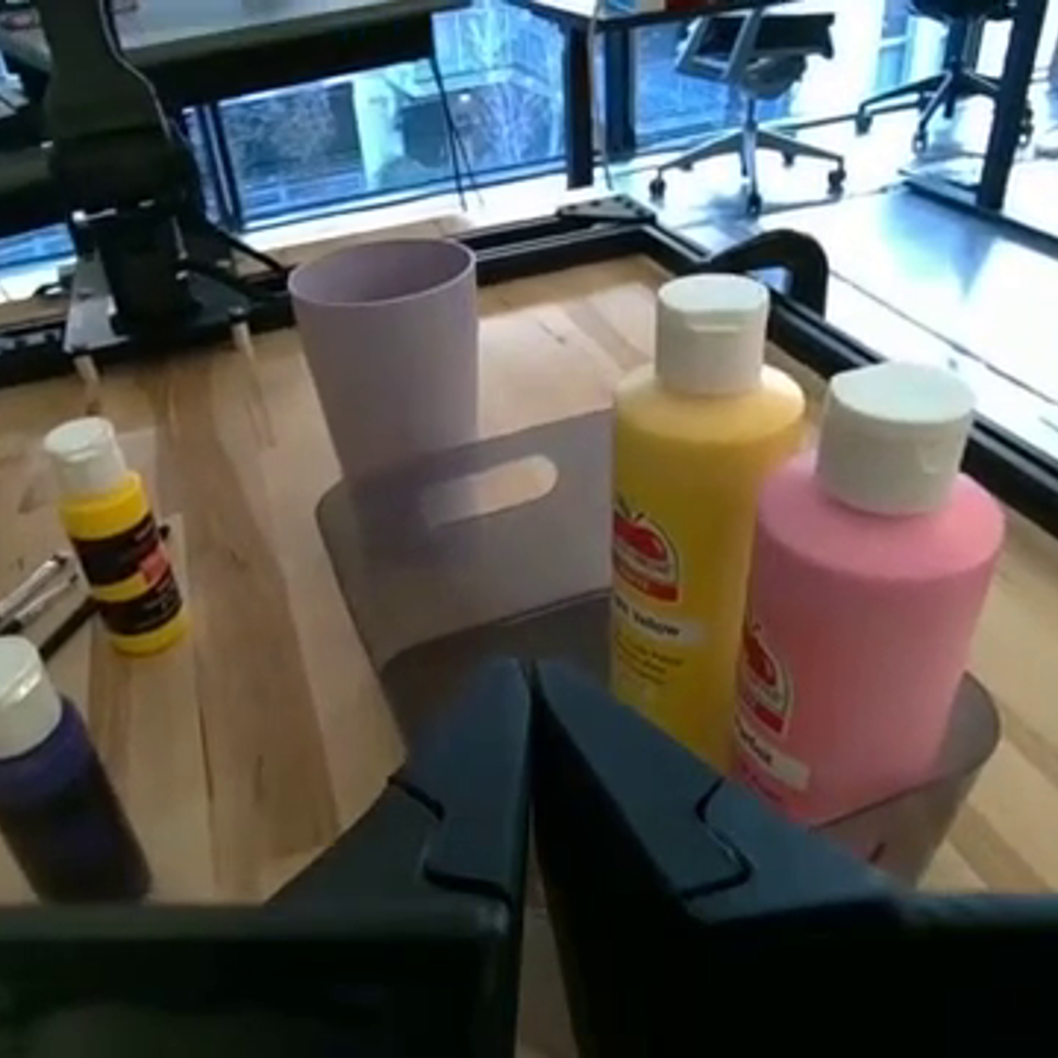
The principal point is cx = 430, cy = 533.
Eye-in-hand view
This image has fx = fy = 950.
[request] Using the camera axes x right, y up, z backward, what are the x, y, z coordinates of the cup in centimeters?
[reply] (-2.4, 8.1, -35.8)
